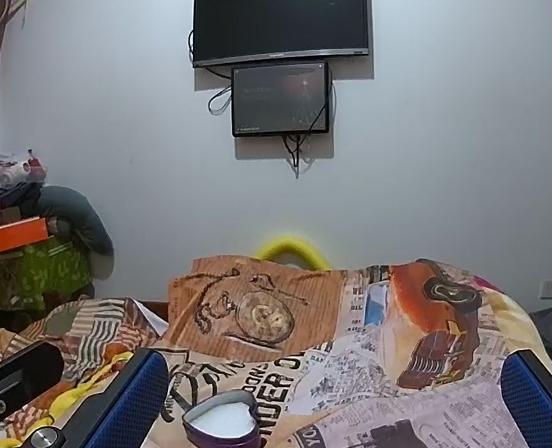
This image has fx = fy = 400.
| the spot at (x=354, y=441) or the spot at (x=335, y=128) farther away | the spot at (x=335, y=128) |
| lens-to-spot at (x=239, y=310) distance | 33 inches |
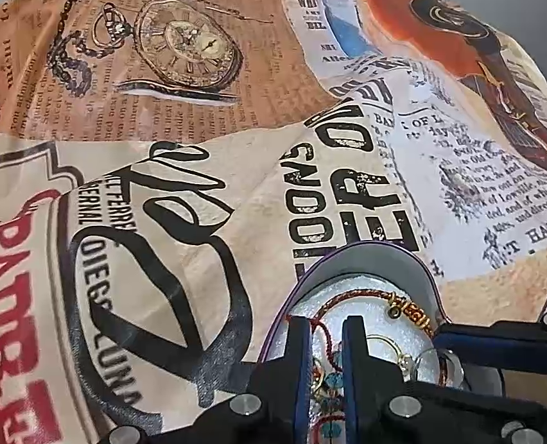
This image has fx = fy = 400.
| the bedspread at (x=203, y=215) or the spot at (x=136, y=303) farther away | the bedspread at (x=203, y=215) |
| lens-to-spot at (x=86, y=84) distance | 13 inches |
